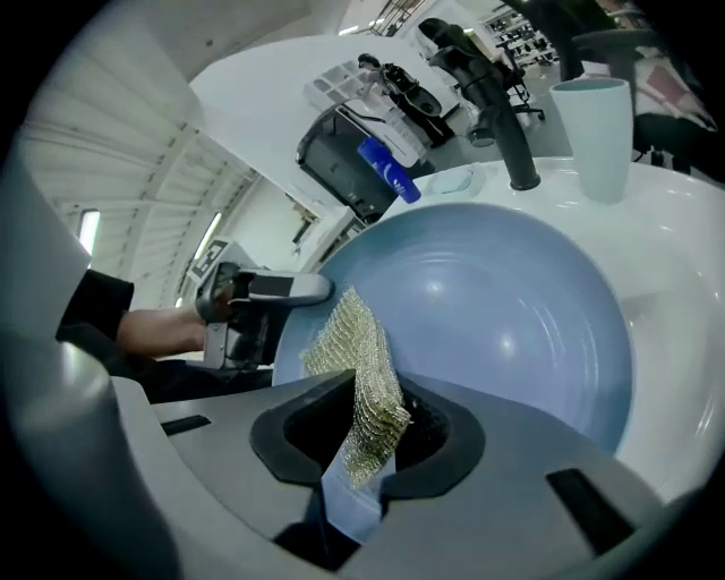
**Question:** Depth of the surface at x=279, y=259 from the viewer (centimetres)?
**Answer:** 320.7 cm.

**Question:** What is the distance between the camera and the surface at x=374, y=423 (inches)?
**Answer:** 3.0 in.

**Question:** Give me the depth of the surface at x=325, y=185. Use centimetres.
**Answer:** 144.8 cm.

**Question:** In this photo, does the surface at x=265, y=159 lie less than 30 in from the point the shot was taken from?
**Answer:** Nope.

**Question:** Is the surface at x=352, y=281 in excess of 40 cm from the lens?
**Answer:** Nope.

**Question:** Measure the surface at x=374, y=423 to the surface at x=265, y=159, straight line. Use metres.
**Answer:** 1.967 m.

